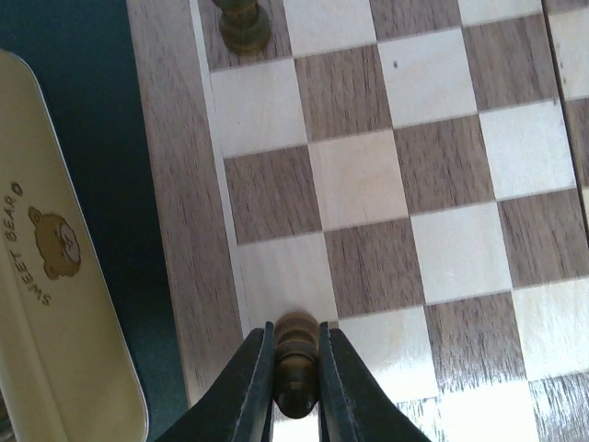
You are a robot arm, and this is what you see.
Do you think point <139, 270> or point <558, 328> is closer to the camera? -> point <558, 328>
How far is point <139, 363> from where the picture was taken? -> 147 mm
Determine whether point <32, 404> is positioned at a distance of less than 50 mm from the camera. -> nope
depth of point <429, 209> -> 122 mm
Point <241, 306> — depth? -> 123 mm
If I'm looking through this camera, how far away is point <424, 250>? -> 122 mm
